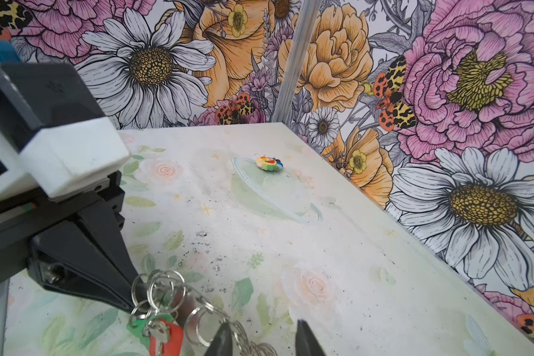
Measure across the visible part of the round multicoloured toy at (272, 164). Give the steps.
Real size ≈ 7.2 cm
Opposite edges: (256, 161), (283, 167)
Apparent size = √((283 - 256)² + (167 - 161)²) = 28 px
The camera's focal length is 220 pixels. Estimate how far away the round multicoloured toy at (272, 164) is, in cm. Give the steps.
Distance = focal length × real size / apparent size = 220 × 7.2 / 28 = 56.6 cm
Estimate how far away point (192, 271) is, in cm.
34.5
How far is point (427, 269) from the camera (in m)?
0.477
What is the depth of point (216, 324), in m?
0.273
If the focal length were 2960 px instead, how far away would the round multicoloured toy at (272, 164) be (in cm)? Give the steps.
Distance = focal length × real size / apparent size = 2960 × 7.2 / 28 = 761.1 cm
